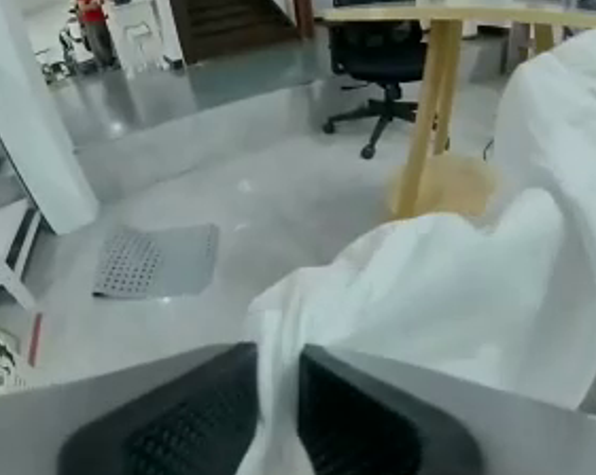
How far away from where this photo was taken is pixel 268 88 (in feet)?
5.529

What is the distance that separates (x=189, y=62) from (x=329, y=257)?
276.4cm

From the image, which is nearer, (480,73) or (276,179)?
(276,179)

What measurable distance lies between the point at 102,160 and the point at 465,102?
2233 millimetres

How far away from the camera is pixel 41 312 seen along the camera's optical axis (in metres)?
0.952

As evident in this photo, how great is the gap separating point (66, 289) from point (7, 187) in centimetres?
71.9

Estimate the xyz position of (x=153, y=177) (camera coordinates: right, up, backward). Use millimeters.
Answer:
(-750, 303, -1545)

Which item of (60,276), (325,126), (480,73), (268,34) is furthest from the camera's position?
(268,34)

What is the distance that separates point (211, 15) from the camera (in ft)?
10.361

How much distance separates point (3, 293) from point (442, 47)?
5.492 ft

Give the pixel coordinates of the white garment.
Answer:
(452, 272)

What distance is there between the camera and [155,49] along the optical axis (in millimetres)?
3033

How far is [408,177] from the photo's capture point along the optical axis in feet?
2.050

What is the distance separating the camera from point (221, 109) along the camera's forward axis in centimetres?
152.0

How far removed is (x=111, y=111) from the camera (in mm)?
1823

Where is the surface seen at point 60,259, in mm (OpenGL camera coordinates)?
(-1000, -120, -1168)

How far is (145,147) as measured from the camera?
4.734 feet

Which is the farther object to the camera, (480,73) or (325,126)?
(480,73)
